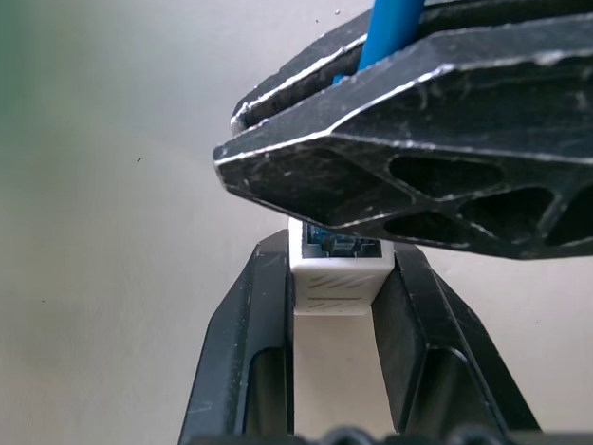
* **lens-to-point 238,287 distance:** 2.8 inches
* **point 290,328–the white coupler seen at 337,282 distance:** 0.8 inches
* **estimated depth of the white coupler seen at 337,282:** 3.2 inches
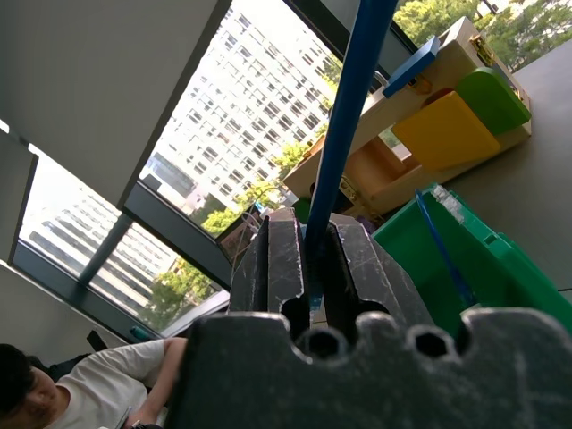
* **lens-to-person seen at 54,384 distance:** 39.2 inches
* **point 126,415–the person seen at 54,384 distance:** 8.7 inches
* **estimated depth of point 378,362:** 2.1 inches
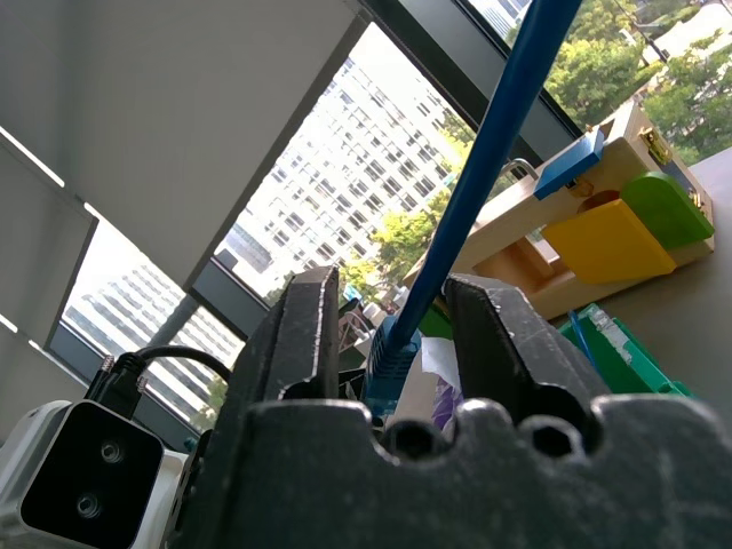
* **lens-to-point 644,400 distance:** 2.5 inches
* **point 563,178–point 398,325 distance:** 12.0 inches
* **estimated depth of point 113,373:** 7.8 inches
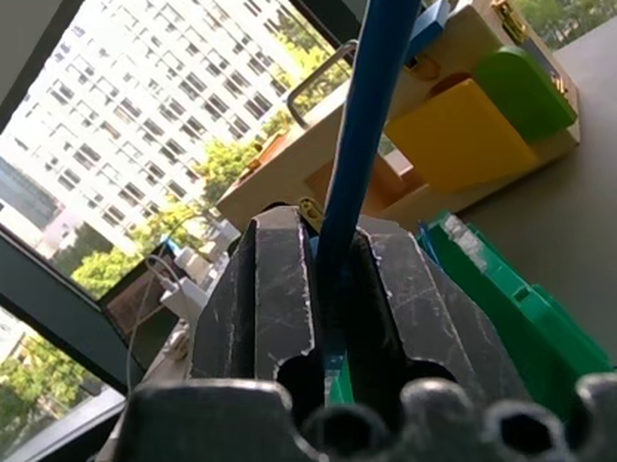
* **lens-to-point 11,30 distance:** 39.1 inches
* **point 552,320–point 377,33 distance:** 7.6 inches
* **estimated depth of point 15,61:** 40.3 inches
